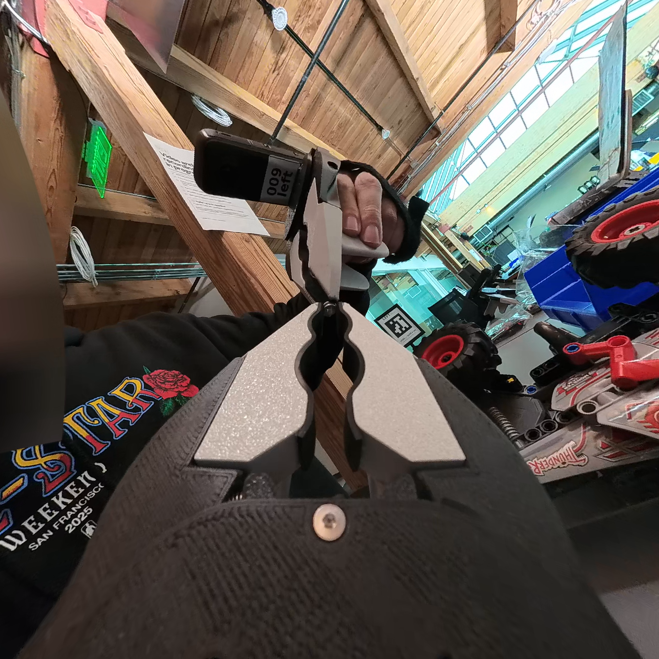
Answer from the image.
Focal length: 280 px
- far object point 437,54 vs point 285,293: point 437,54
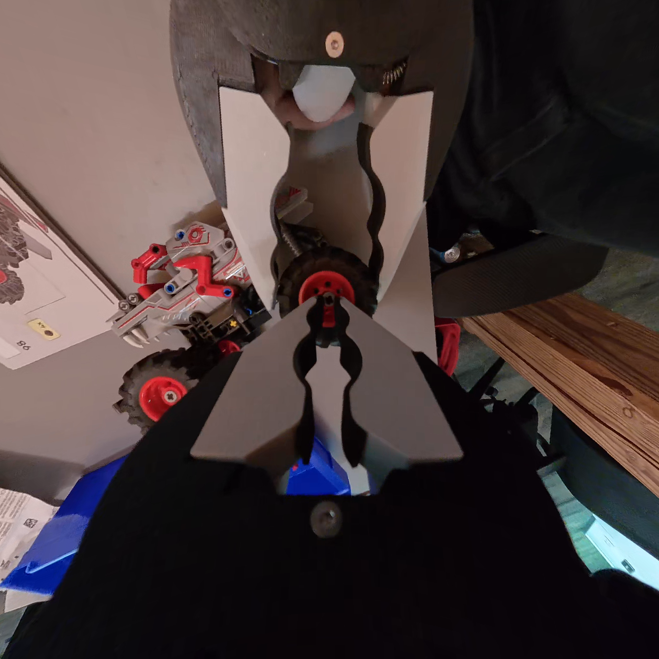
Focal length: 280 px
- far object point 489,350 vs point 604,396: point 489,350
